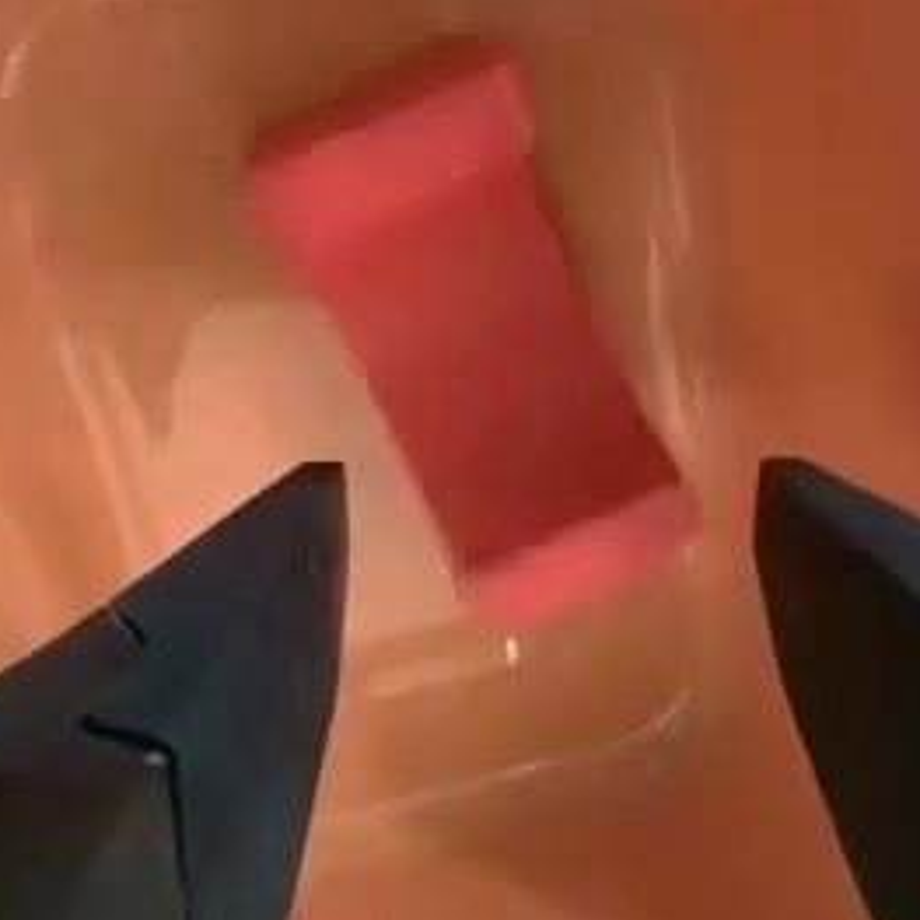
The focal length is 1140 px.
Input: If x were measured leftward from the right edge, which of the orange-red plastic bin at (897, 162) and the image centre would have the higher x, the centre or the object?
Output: the centre
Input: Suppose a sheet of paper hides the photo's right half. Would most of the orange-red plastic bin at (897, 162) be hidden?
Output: yes
